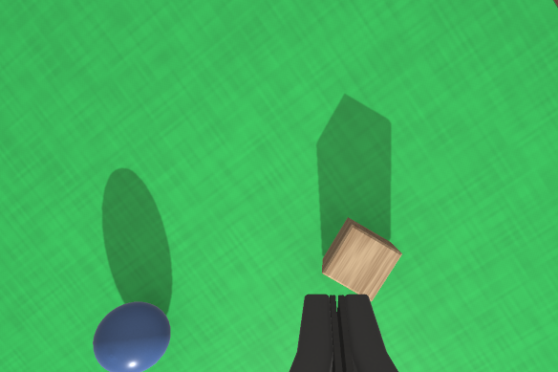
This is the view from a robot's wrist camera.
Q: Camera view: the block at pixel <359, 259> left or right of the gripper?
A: right
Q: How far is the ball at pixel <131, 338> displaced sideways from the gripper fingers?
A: left by 110mm
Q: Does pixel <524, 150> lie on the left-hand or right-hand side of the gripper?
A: right
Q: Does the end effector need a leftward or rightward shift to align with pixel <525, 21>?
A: right
